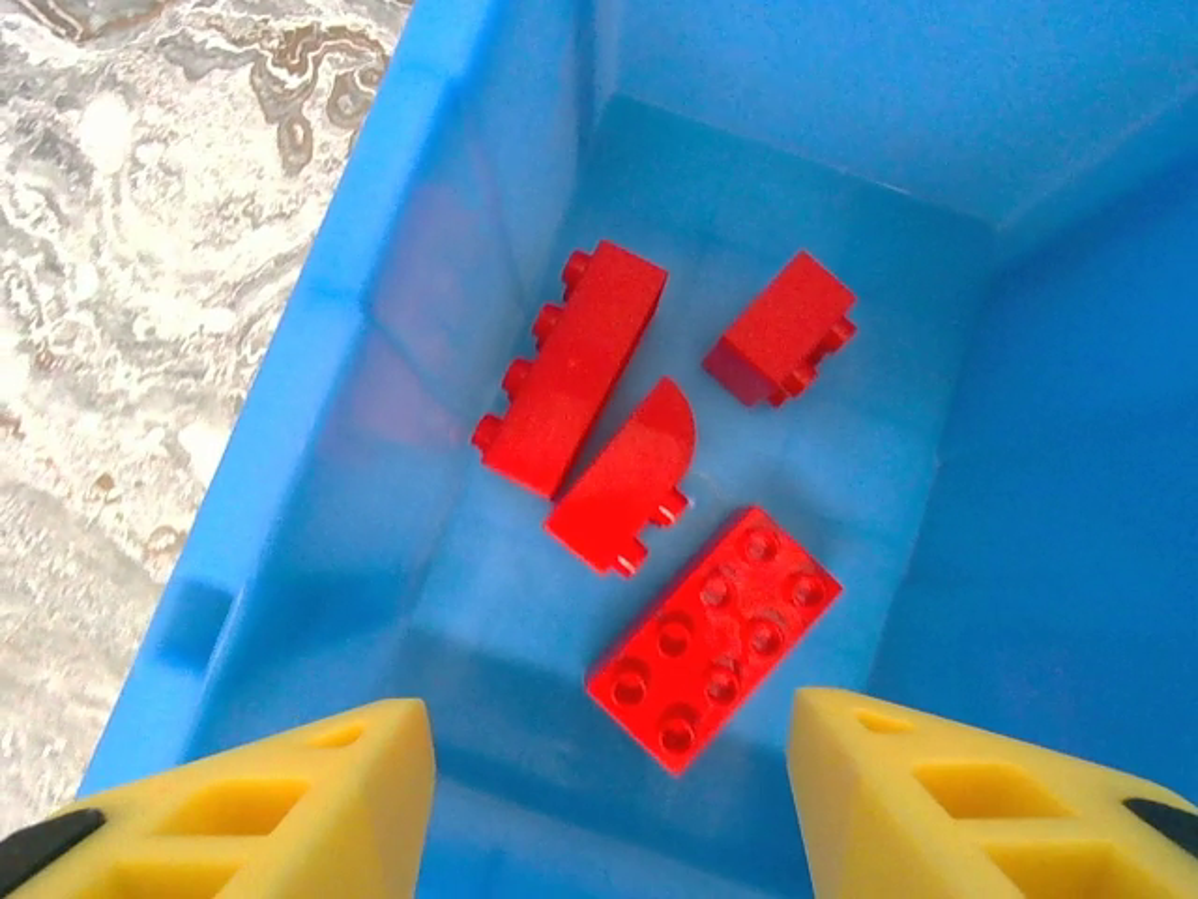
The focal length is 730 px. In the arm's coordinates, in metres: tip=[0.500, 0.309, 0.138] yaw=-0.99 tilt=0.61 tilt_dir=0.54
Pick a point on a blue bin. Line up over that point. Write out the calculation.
Blue bin: pixel (281, 469)
Going straight down, the gripper lands at: (596, 650)
Offset right in the image ≈ -0.043 m
Offset up in the image ≈ 0.034 m
Image right, in the arm's axes = (cos(yaw), sin(yaw)) = (cos(-0.99), sin(-0.99)) = (0.549, -0.836)
Image up, in the arm's axes = (-sin(yaw), cos(yaw)) = (0.836, 0.549)
Move = offset right * image right + offset up * image up = -0.043 * (0.549, -0.836) + 0.034 * (0.836, 0.549) = (0.005, 0.055) m
New position = tip + move = (0.500, 0.309) + (0.005, 0.055) = (0.505, 0.364) m
Distance to move = sqrt(0.005^2 + 0.055^2) = 0.055 m
Lined up before moving (within 0.02 m)? 0.055 >= 0.02, so no
